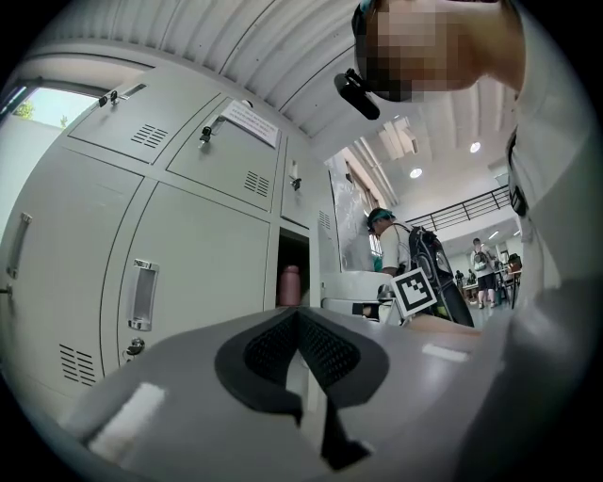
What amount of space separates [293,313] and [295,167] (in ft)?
1.720

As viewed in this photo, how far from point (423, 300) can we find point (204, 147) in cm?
54.3

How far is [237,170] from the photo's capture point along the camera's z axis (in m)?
0.330

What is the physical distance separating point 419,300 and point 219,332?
0.261 meters

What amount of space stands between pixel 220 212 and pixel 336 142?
5.242 feet

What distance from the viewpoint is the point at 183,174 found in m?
0.229

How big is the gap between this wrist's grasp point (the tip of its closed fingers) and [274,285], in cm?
22.5

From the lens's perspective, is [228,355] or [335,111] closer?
[228,355]

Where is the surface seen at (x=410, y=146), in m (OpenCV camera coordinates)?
(3.687, -3.069, 3.537)

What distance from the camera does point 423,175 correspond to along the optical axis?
4.504 meters

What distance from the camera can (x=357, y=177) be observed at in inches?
191.77

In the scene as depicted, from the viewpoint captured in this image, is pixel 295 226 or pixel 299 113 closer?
pixel 295 226

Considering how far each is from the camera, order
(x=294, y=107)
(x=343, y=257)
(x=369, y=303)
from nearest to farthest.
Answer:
1. (x=369, y=303)
2. (x=343, y=257)
3. (x=294, y=107)

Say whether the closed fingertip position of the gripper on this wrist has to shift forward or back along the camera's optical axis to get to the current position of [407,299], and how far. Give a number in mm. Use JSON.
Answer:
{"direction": "forward", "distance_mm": 71}

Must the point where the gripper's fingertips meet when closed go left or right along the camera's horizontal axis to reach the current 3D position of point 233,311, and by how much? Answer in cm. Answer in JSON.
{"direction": "left", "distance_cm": 13.3}

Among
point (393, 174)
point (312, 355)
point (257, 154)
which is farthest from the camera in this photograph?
point (393, 174)

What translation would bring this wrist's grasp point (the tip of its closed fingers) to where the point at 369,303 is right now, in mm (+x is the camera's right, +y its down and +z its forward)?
(110, 57, 102)

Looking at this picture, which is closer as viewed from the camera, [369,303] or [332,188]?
[369,303]

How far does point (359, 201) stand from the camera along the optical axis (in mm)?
1023

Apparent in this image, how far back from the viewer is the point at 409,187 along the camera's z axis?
5.237m

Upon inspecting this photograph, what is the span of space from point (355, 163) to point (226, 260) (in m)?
5.196

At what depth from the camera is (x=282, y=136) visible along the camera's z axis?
0.516 metres

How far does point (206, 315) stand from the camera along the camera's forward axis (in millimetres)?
203

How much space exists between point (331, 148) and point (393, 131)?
160.26 inches

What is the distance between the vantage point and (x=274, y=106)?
1.193 m

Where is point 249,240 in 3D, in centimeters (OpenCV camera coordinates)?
(-11.2, 0.5, 30.6)

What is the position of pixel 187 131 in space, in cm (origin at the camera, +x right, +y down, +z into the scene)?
(-27.6, -26.3, 24.4)
